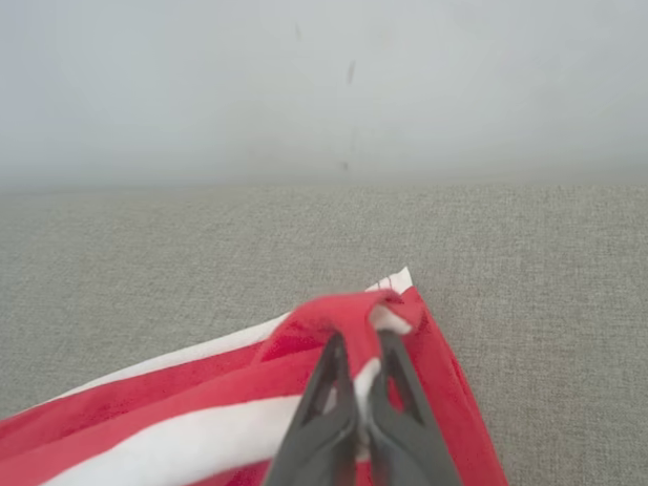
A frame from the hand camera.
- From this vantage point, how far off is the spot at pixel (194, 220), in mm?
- 354 millimeters
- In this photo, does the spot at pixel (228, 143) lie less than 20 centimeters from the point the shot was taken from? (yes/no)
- no
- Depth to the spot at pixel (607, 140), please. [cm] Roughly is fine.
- 39 centimeters
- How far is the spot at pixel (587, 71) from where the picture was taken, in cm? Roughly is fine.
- 36 centimeters
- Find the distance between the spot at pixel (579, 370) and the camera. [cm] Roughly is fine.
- 19 centimeters
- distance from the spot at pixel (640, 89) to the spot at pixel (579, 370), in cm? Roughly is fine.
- 26 centimeters
